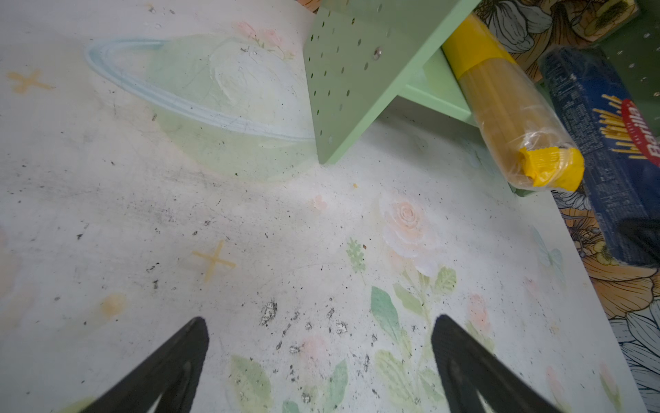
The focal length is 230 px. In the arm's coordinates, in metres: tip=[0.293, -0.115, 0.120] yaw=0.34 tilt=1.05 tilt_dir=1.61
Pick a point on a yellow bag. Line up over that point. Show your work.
Yellow bag: at (507, 118)
Going straight down, the gripper lands at: (254, 337)
Gap right in the image ≈ 0.163 m
Gap up in the image ≈ 0.154 m
Image right, in the arm's axes = (cos(yaw), sin(yaw)) = (cos(0.34), sin(0.34)) = (0.943, 0.333)
Image up, in the arm's axes = (-sin(yaw), cos(yaw)) = (-0.333, 0.943)
Move = gap right · image right + gap up · image up = 0.163 · (0.943, 0.333) + 0.154 · (-0.333, 0.943) = (0.102, 0.200) m
New position = tip + move = (0.293, -0.115) + (0.102, 0.200) = (0.395, 0.085) m
Distance to move = √(0.102² + 0.200²) = 0.225 m
Lined up to begin with (within 0.02 m)? 0.225 ≥ 0.02, so no
